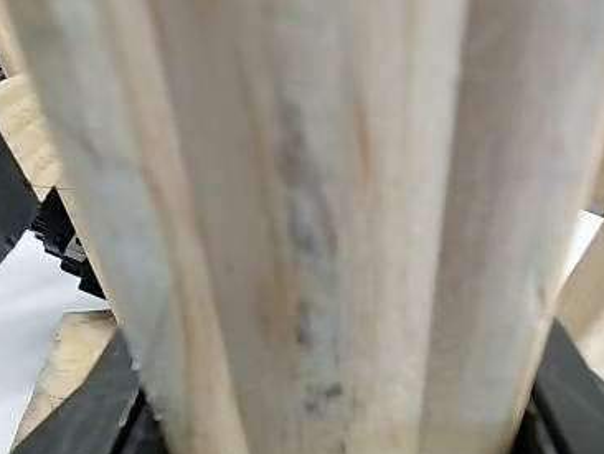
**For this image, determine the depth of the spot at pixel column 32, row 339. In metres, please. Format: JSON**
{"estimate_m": 0.281}

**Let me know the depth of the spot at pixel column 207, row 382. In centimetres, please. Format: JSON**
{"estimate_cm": 5.6}

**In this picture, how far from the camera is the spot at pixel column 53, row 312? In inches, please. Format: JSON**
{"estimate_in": 11.9}

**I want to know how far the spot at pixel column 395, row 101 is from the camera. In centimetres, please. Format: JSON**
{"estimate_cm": 4.1}

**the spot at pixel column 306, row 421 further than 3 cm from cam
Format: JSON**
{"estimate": true}

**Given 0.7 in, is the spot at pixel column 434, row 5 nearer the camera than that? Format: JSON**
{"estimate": false}

